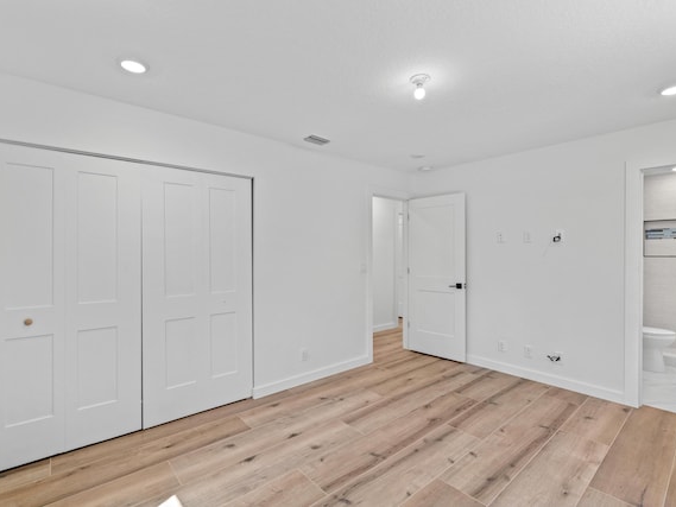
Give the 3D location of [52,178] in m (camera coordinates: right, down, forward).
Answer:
(-1.87, -0.49, 2.25)

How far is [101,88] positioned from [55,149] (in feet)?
1.65

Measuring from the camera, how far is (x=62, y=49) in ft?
6.13

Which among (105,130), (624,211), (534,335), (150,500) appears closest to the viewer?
(150,500)

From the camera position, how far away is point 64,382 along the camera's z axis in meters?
2.29

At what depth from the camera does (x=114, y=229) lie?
8.14 ft

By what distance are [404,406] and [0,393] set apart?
287 centimetres

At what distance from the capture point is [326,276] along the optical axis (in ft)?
12.6

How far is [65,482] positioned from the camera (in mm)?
2016

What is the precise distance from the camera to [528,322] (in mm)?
3769

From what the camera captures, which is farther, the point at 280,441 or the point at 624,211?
the point at 624,211

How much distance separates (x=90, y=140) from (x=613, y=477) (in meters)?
3.98

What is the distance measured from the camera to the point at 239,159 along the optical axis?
313cm

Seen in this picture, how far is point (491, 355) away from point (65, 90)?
4588 mm

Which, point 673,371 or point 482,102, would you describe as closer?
point 482,102

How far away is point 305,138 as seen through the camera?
3330 millimetres

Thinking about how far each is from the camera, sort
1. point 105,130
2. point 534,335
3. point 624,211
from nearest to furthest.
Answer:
1. point 105,130
2. point 624,211
3. point 534,335

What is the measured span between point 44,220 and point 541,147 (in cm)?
433

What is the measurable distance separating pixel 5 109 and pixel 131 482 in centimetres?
237

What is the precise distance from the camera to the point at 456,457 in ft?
7.61

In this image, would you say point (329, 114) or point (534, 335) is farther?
point (534, 335)

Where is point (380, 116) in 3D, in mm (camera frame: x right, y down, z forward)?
(343, -1102, 2829)

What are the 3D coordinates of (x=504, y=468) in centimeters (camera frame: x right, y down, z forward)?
(104, 135, 221)
